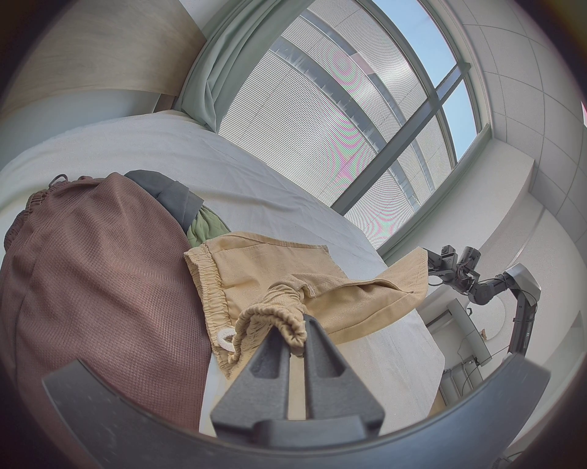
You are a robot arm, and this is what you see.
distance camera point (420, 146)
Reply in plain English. In this image, the depth of point (420, 146) is roughly 122.4 centimetres.
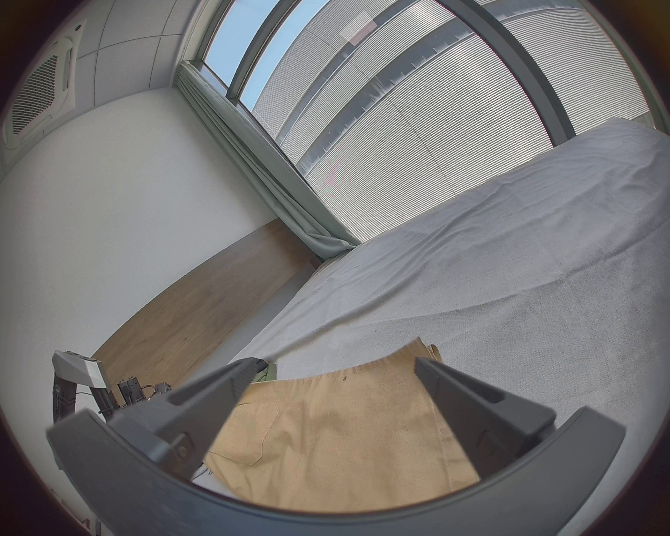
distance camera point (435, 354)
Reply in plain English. In this image, the depth of point (435, 354) is roughly 19.8 centimetres.
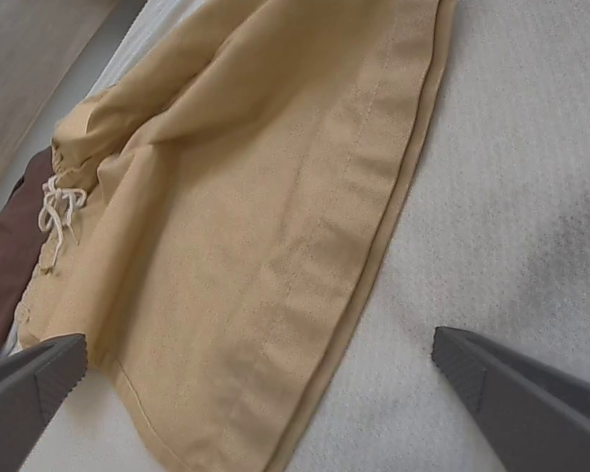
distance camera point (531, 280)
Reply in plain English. In this image, the depth of point (531, 280) is roughly 8.1 centimetres.
